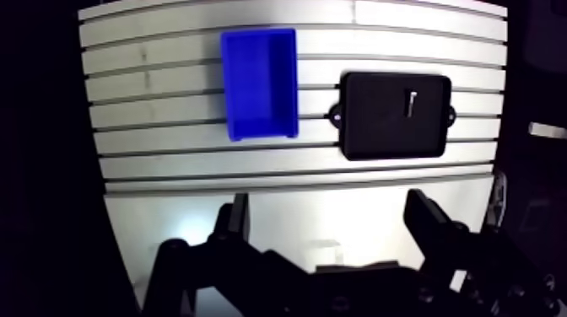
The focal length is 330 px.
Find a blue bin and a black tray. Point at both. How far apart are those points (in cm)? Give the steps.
Blue bin: at (260, 83), depth ~ 50.5 cm
Black tray: at (363, 139), depth ~ 54.0 cm
Offset in the image plane ~ 19.5 cm
Depth offset = 54.0 - 50.5 = 3.5 cm
Distance = sqrt(offset in the image plane**2 + depth offset**2) = sqrt(19.5**2 + 3.5**2) = 19.8 cm
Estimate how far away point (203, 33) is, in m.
0.482
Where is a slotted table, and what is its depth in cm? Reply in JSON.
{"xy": [169, 160], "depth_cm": 55.1}
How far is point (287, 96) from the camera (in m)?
0.494
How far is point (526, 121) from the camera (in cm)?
153.3
